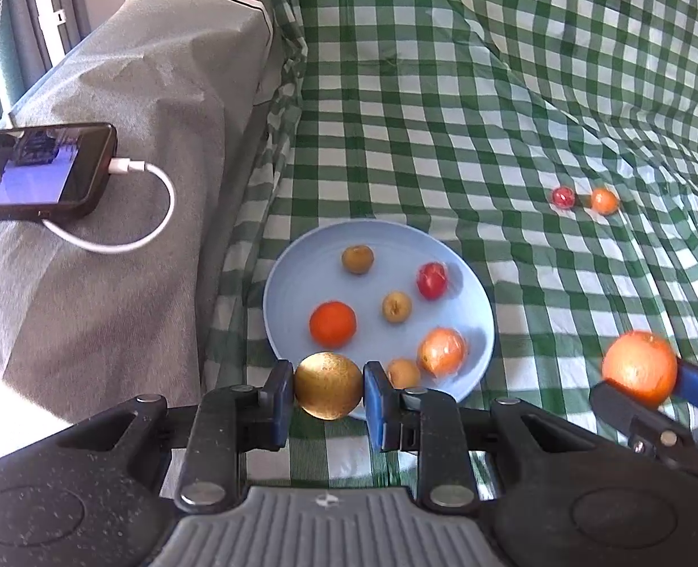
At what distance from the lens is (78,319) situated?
7.39 inches

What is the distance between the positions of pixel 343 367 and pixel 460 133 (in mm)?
510

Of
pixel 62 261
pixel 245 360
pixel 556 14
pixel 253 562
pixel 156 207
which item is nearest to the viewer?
pixel 253 562

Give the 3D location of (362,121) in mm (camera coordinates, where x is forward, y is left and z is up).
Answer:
(541, -19, 218)

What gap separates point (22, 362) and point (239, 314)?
0.183 meters

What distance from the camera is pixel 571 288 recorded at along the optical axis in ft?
1.399

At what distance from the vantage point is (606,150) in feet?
1.848

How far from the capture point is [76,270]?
0.641 feet

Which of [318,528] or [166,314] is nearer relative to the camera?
[318,528]

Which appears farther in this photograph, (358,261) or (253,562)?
(358,261)

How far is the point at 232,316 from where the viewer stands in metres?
0.321

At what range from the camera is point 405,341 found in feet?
1.164

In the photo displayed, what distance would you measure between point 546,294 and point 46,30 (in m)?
0.871

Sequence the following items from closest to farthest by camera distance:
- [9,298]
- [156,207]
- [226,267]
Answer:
[9,298]
[156,207]
[226,267]

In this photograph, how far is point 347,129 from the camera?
1.726 ft

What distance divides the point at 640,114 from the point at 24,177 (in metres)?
0.927

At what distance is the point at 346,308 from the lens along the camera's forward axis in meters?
0.338

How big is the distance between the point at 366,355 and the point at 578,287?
26.5cm

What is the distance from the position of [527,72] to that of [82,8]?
3.109ft

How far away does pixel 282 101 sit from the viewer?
0.502 m

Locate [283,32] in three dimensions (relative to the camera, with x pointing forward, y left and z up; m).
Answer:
(0.531, 0.093, 0.364)

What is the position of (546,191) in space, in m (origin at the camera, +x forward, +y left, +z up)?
(0.518, -0.268, 0.122)

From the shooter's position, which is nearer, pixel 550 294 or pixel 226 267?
pixel 226 267
